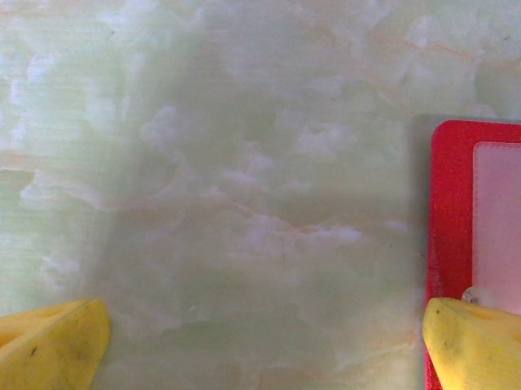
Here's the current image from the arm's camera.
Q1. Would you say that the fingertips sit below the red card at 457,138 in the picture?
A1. Yes.

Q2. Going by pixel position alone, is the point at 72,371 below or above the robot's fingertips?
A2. Below.

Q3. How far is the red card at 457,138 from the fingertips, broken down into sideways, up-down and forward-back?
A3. 6.0 cm to the right, then 4.0 cm up, then 2.7 cm forward.

